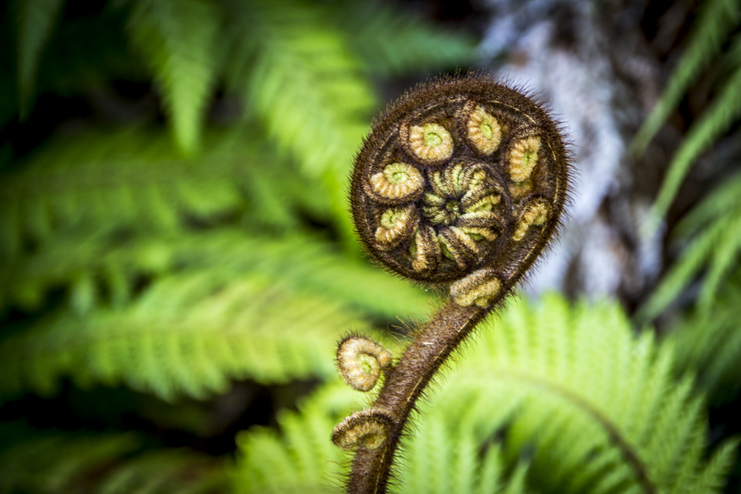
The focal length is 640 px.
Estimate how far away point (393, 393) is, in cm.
17.0
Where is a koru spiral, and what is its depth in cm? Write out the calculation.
Location: (461, 187)
Opposite edges: (403, 276), (519, 93)
Span in the image = √((519 - 403)² + (276 - 93)²) = 217 px
Real span ≈ 6.0 cm
Depth = focal length × real span / span in the image = 640 × 6.0 / 217 = 17.7 cm
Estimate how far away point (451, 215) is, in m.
0.180
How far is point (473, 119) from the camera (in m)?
0.175
